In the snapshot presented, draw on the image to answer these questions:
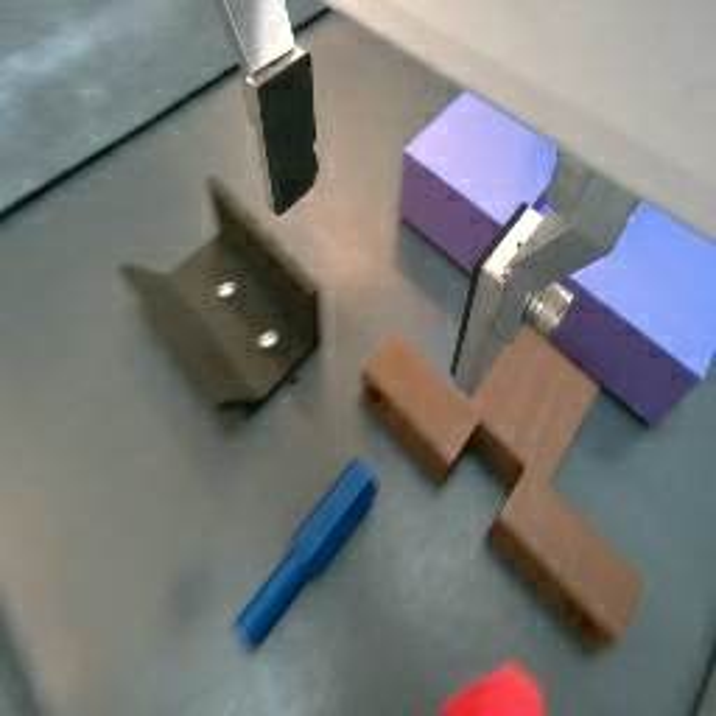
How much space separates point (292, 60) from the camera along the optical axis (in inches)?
5.53

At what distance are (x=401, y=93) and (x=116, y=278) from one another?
31.4 centimetres

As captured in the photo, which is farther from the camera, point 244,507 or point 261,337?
point 261,337

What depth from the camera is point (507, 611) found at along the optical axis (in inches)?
9.96

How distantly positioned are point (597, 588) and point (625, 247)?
0.579 ft

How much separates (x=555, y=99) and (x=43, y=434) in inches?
13.29

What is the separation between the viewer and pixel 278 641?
244 mm

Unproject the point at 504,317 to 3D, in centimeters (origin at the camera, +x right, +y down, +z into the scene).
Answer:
(4.2, -0.8, 11.8)

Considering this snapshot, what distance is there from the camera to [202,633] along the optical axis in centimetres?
24.5

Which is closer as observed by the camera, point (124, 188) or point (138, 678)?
point (138, 678)

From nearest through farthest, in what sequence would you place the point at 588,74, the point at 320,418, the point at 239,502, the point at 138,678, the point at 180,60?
the point at 588,74, the point at 138,678, the point at 239,502, the point at 320,418, the point at 180,60

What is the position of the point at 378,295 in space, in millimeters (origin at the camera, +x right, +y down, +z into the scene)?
(23, -37, 349)

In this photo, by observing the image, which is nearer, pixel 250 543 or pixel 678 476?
pixel 250 543

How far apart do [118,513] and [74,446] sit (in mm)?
52

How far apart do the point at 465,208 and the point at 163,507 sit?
261 mm

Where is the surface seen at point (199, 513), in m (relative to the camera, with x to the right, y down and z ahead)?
(-0.094, 0.074, 0.274)

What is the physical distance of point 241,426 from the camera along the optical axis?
29.9cm

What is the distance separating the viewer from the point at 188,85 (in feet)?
1.465

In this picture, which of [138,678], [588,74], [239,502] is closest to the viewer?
[588,74]

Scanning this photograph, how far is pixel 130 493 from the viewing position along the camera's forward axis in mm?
278

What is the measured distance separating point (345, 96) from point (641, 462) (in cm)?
37.0

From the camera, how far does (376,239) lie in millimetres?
374

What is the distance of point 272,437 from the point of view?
0.972 ft
